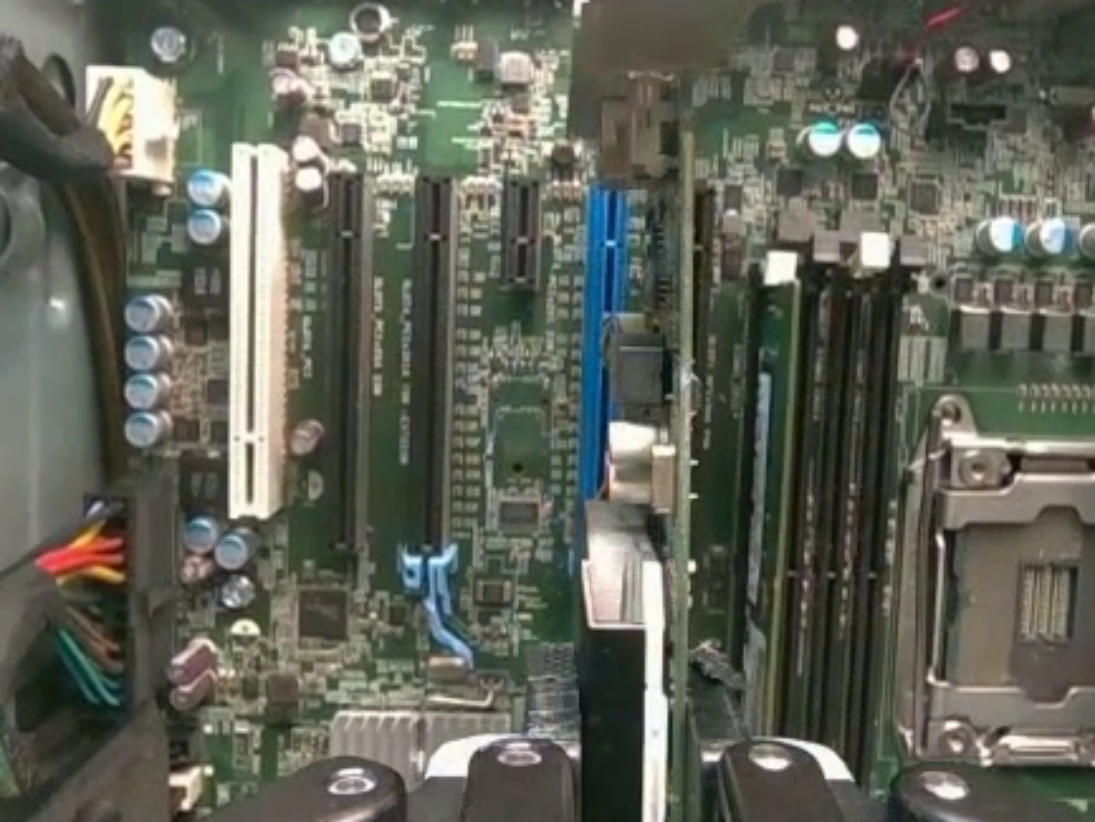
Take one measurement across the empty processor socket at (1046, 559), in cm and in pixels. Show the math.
Actual size ≈ 8.4 cm
Opposite edges: (1032, 765), (1055, 440)
Size in pixels = √((1055 - 1032)² + (765 - 440)²) = 326 px
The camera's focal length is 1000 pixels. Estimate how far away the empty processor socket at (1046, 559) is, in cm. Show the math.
Depth = focal length · actual size / size in pixels = 1000 · 8.4 / 326 = 25.8 cm
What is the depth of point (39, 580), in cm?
19.3
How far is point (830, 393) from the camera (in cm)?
24.4
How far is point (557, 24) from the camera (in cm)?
23.8
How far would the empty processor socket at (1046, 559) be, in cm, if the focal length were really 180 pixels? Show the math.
Depth = focal length · actual size / size in pixels = 180 · 8.4 / 326 = 4.6 cm
